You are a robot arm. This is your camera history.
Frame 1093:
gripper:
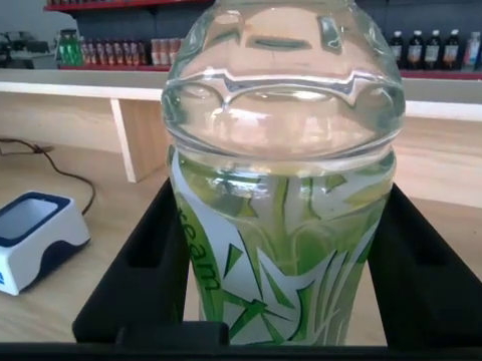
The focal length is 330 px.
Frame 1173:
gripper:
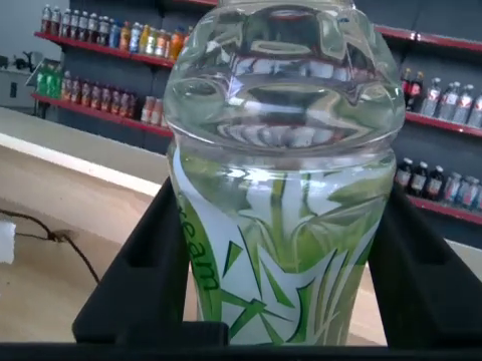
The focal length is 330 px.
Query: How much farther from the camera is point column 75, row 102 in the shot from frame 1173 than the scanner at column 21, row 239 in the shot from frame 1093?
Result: 166.0cm.
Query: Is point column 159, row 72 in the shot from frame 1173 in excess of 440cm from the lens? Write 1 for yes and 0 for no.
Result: 0
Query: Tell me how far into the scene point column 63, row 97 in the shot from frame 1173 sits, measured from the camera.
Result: 200.7cm.
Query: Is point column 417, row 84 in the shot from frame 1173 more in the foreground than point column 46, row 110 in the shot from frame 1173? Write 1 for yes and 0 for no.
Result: 1
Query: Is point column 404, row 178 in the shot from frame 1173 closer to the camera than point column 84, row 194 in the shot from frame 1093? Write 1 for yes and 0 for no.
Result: 0
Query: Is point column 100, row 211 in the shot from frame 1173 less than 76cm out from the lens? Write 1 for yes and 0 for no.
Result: 1
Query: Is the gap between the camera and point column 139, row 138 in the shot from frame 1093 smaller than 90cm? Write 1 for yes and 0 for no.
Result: 1
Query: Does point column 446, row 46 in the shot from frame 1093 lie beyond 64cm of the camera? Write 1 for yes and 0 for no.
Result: 1
